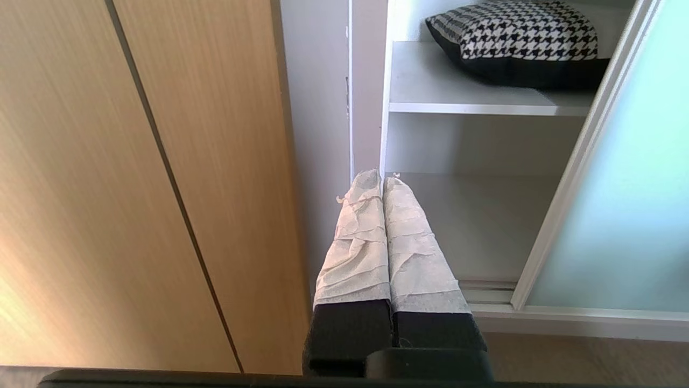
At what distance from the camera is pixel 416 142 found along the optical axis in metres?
1.155

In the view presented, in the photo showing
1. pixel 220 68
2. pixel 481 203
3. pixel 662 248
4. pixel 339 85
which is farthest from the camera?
pixel 481 203

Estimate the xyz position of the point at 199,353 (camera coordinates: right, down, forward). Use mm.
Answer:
(-276, 293, 668)

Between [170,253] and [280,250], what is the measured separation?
0.154 meters

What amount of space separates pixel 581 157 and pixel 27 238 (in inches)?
32.22

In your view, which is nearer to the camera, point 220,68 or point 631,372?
point 220,68

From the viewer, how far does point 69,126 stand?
0.375 metres

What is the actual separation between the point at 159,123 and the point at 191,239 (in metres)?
0.171

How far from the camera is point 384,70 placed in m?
0.481

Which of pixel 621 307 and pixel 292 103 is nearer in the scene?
pixel 292 103

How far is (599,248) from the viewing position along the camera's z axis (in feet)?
2.237

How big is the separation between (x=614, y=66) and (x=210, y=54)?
1.699 feet

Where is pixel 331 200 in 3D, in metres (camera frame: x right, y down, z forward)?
(-0.024, 0.003, 0.609)

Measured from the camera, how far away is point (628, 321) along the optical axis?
0.829 m

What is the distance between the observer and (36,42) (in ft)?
1.064

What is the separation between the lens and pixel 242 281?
534mm

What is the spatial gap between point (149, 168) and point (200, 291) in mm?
226

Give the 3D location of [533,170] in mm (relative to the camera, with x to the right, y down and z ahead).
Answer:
(642, -97, 1206)

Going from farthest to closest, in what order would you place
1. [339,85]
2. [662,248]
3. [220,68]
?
[662,248], [339,85], [220,68]

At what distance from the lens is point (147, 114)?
1.205ft

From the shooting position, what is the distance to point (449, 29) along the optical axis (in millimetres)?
714

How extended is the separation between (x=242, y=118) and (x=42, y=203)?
29.3cm

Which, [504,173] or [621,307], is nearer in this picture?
[621,307]
